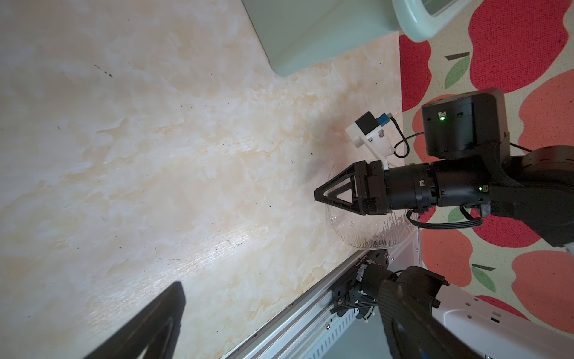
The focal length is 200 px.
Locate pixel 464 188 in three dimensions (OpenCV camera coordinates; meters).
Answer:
(0.213, 0.014, 0.235)

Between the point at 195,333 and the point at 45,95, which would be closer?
the point at 45,95

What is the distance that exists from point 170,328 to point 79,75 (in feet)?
0.73

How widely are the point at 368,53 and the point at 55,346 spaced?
0.60 m

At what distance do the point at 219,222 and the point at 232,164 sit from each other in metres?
0.07

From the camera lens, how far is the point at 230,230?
0.27 metres

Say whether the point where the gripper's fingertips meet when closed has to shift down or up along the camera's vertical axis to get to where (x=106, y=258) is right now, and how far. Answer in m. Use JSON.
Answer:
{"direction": "down", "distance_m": 0.026}

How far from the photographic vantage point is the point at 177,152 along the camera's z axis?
0.23m

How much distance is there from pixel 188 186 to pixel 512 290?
0.78m

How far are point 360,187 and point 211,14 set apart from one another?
27.4 cm

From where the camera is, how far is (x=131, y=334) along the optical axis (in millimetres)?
63

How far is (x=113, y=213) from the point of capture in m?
0.20

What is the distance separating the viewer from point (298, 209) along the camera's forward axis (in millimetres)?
340

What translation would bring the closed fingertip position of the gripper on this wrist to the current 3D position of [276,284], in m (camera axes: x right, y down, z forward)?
(-0.010, 0.113, 0.228)

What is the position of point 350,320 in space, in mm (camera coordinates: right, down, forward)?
(151, 299, 444)

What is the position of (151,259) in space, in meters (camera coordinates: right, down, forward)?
(-0.145, 0.086, 0.221)

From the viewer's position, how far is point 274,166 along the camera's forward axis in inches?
12.06

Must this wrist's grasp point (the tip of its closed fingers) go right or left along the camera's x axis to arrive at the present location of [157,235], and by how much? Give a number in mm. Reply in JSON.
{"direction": "left", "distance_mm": 139}

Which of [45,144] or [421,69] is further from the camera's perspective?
[421,69]

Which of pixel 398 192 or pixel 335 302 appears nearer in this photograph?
pixel 398 192

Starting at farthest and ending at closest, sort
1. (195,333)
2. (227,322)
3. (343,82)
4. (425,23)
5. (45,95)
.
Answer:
(343,82)
(227,322)
(195,333)
(45,95)
(425,23)

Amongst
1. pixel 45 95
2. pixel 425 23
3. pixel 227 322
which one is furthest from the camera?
pixel 227 322

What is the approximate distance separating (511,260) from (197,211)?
28.29 inches

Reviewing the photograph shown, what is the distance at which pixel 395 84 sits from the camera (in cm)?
50.0

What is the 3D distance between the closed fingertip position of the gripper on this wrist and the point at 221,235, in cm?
19.0

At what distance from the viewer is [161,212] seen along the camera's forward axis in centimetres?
22.4

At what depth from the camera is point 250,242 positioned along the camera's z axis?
0.952 ft
